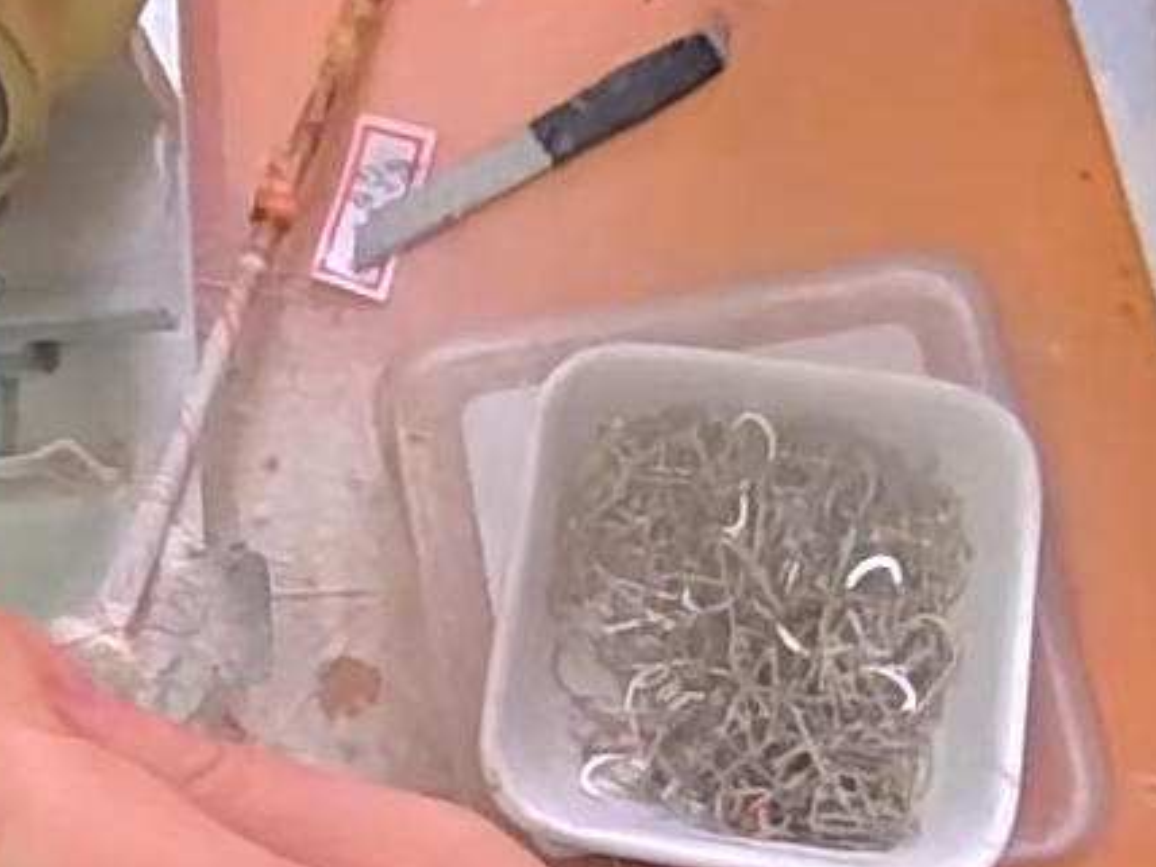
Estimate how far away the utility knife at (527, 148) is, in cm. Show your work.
Edge pixels: (354, 250), (727, 41)
Real size parallel to the image plane: about 8.1 cm
Apparent size = sqrt((727 - 354)^2 + (250 - 41)^2) = 428 px
Focal length: about 1640 px
Depth = focal length * real size / apparent size = 1640 * 8.1 / 428 = 31.0 cm
